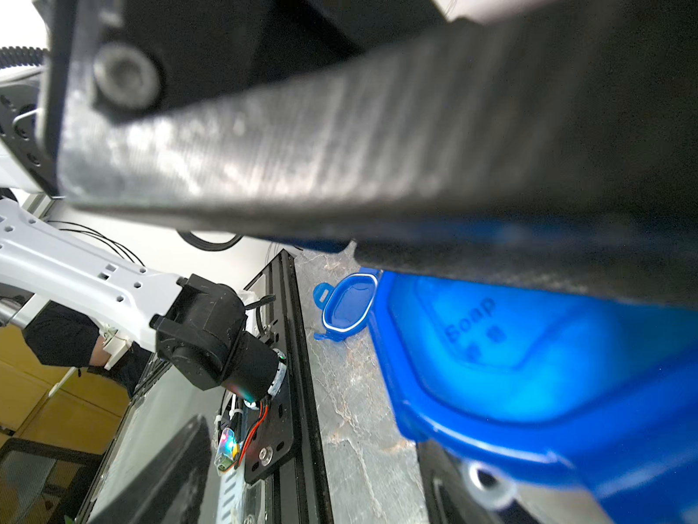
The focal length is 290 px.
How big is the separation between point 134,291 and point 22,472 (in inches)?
57.43

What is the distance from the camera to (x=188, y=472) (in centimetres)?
7.3

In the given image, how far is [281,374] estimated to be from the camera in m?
0.33

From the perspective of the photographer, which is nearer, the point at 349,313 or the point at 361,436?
the point at 361,436

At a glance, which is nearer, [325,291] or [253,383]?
[253,383]

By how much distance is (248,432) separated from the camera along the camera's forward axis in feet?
0.97

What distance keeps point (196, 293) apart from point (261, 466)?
17.1 cm

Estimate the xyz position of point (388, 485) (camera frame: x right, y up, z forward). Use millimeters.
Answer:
(26, -144, 208)

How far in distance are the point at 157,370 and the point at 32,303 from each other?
304mm

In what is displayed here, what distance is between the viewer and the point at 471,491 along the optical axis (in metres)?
0.07

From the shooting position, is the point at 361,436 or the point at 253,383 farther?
the point at 253,383

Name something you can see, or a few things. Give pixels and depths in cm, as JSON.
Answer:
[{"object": "loose blue lid", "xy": [347, 305], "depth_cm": 35.5}]

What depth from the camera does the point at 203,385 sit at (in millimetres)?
290

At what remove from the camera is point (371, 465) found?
224 mm

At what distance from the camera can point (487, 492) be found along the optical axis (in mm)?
66

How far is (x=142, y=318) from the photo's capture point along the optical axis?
24.7 centimetres

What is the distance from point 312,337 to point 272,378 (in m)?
0.07

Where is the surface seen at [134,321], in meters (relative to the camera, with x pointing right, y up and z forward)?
(-0.198, -0.051, 0.246)
